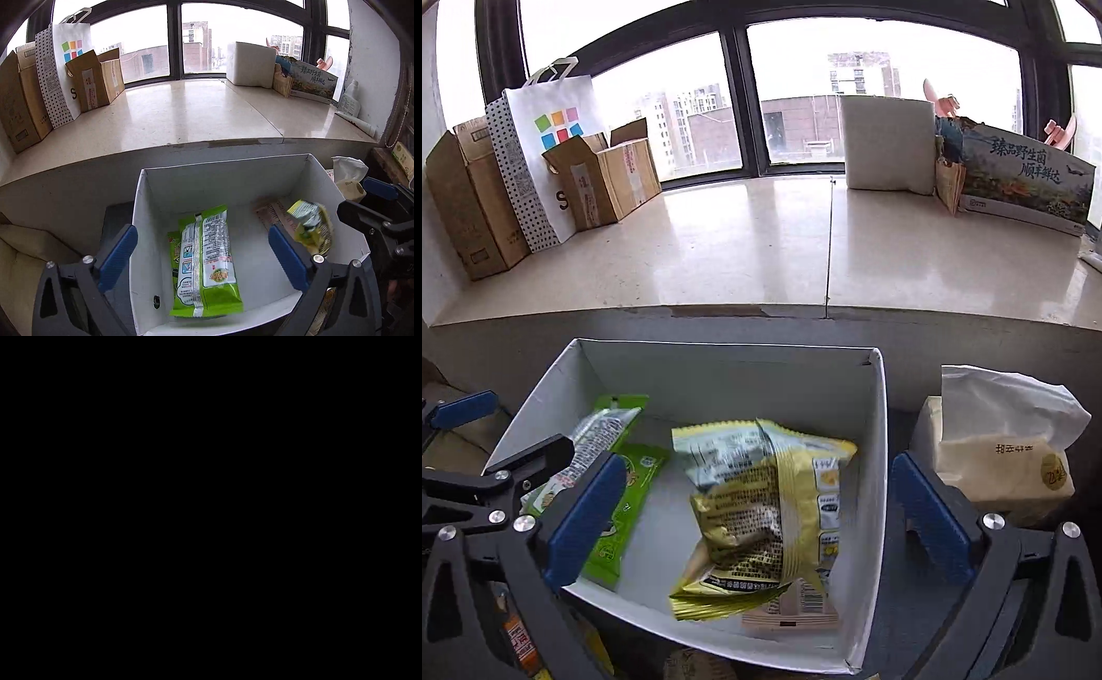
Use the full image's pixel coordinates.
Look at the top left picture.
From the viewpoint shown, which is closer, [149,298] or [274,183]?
[149,298]

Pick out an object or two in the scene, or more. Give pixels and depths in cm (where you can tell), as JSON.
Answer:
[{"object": "crinkled yellow snack bag", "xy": [311, 228], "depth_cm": 14.9}, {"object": "dark-framed windows", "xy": [181, 38]}]

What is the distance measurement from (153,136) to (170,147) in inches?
1.83

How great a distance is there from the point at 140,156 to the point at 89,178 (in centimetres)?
12.1

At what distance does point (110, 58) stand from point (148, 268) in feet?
2.519

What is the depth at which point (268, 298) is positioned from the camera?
0.182 m

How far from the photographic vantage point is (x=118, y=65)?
46.1 cm

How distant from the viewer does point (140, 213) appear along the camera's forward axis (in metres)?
0.182

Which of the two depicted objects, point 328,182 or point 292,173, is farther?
point 292,173

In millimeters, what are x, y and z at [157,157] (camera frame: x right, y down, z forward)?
(-76, -35, 247)

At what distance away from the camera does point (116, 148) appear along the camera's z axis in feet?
0.775

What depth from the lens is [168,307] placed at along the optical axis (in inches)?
6.87

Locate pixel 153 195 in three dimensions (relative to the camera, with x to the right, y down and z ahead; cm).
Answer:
(-8.2, 2.7, 24.8)

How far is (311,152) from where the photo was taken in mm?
293

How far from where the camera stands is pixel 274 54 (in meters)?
0.415

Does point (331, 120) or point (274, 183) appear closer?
point (274, 183)

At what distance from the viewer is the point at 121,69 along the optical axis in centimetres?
50.0

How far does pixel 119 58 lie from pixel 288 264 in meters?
0.814
